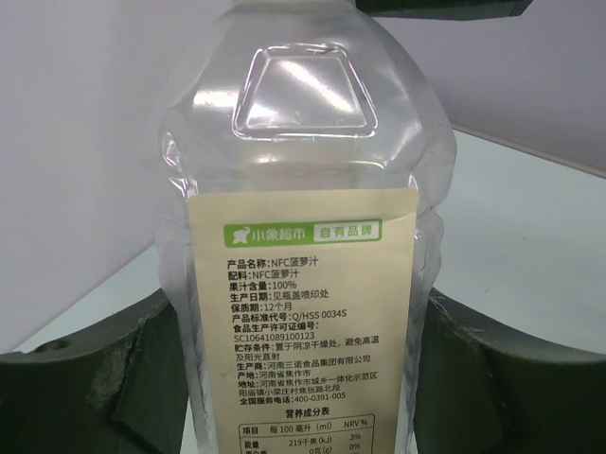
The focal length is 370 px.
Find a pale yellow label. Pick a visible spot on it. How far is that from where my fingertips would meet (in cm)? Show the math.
Where the fingertips would meet: pixel (301, 273), depth ≈ 14.9 cm
Pale yellow label: pixel (303, 312), depth ≈ 9.4 cm
Forward = object depth - fingertip depth = 9.4 - 14.9 = -5.5 cm
Right of the fingertips ≈ 0.1 cm
Down from the fingertips ≈ 0.3 cm
Total distance = √(forward² + right² + down²) = √((-5.5)² + 0.1² + 0.3²) = 5.5 cm
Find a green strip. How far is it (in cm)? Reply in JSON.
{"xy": [303, 231], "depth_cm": 8.9}
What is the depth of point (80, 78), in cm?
56.3
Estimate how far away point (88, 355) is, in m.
0.065
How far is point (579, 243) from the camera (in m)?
0.506
